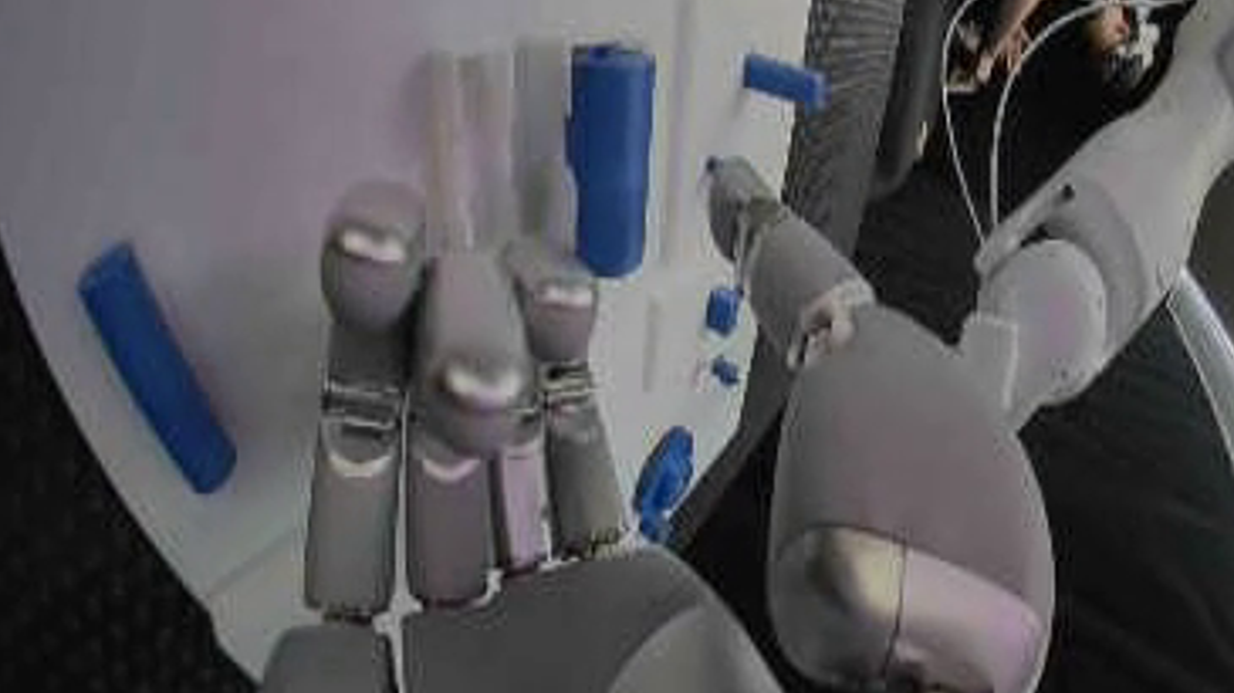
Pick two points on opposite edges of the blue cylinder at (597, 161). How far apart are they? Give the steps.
Physical span ≈ 2.6 cm
Edges: (568, 160), (649, 163)
Span in pixels = sqrt((649 - 568)^2 + (163 - 160)^2) = 81 px
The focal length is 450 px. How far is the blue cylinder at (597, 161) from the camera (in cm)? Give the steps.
Distance from the camera = focal length * physical span / span in pixels = 450 * 2.6 / 81 = 14.4 cm
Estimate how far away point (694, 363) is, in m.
0.304
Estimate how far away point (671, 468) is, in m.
0.305
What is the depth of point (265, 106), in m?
0.081
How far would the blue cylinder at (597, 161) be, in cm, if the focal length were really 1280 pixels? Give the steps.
Distance from the camera = focal length * physical span / span in pixels = 1280 * 2.6 / 81 = 41.1 cm
